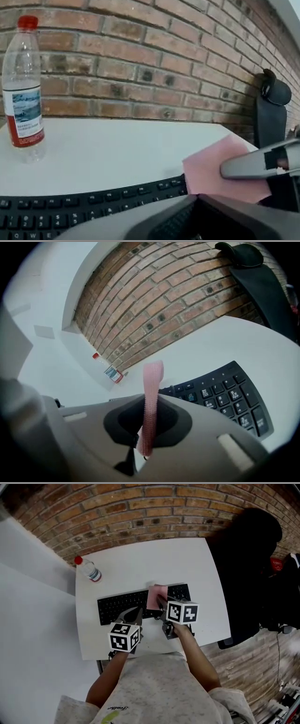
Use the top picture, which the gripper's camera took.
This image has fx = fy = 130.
Of the brick wall seen at (x=130, y=41) and the white counter seen at (x=112, y=150), the camera is farther from the brick wall.
The distance from the white counter seen at (x=112, y=150) to the brick wall seen at (x=130, y=41) is 30 cm.
The vector from the pink cloth seen at (x=212, y=164) to the surface at (x=158, y=76) has a length of 35 cm.
Of the pink cloth seen at (x=212, y=164) and the surface at (x=183, y=158), the camera is farther from the surface at (x=183, y=158).
The z-distance from the camera to the surface at (x=168, y=103) is 48 cm.
Between the surface at (x=268, y=159) and the surface at (x=158, y=76), the one that lies farther from the camera is the surface at (x=158, y=76).
The surface at (x=74, y=162) has a depth from the camera of 24 cm.
The surface at (x=183, y=158) lies at a distance from the surface at (x=168, y=103) of about 24 cm.
